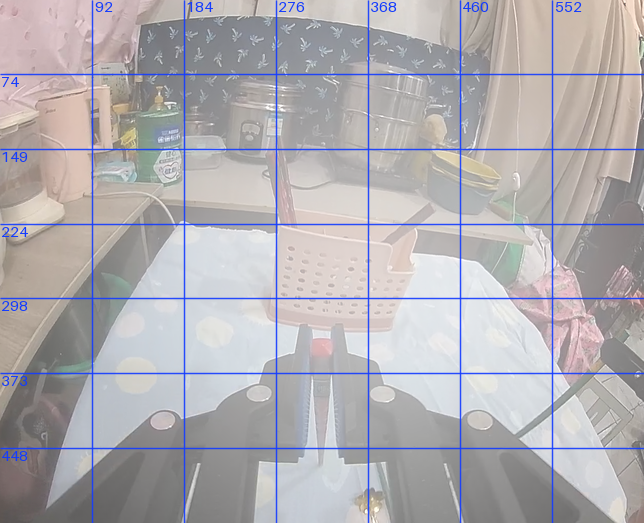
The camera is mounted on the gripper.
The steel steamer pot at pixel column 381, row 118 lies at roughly 0.80 m from the camera.
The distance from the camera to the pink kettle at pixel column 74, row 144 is 0.48 m.
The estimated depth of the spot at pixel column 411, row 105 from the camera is 0.79 m.
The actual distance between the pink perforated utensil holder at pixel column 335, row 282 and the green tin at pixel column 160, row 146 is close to 0.55 m.
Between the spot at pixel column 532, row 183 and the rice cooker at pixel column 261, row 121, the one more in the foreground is the rice cooker at pixel column 261, row 121.
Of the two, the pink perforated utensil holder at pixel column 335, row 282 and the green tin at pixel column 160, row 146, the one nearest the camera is the pink perforated utensil holder.
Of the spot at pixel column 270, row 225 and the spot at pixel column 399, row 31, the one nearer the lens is the spot at pixel column 270, row 225.
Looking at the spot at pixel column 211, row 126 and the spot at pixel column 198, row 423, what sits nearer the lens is the spot at pixel column 198, row 423.
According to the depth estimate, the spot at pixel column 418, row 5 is 0.97 m from the camera.
